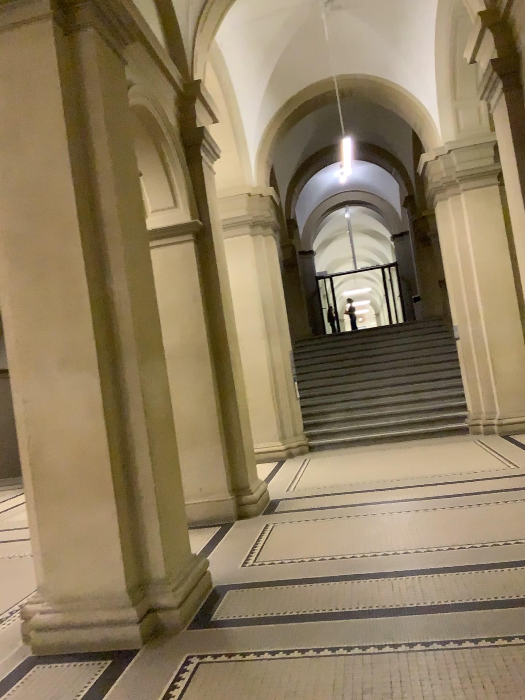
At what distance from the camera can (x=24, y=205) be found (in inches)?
148

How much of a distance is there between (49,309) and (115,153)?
1.18 metres

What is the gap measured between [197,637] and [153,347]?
71.0 inches

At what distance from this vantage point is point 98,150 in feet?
12.7

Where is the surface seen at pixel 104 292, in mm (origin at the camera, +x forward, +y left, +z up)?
(3795, 1024, 324)

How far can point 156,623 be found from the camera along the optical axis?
3.45 meters

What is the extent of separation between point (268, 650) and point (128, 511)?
1216 millimetres

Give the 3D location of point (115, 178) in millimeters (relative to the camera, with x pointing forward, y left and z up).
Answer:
(3961, 994, 1118)

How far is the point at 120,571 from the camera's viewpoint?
3.57 metres

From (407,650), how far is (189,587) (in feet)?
4.89

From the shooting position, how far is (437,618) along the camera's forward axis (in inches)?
126

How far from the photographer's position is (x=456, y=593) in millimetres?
3484

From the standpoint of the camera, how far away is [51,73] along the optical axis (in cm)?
373

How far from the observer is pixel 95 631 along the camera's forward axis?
347 cm

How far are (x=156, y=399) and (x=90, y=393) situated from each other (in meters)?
0.44

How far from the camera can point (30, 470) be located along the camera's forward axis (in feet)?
12.2

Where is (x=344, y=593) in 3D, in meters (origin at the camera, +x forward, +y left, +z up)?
(3.71, -0.53, -1.60)

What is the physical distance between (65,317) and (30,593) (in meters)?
1.85
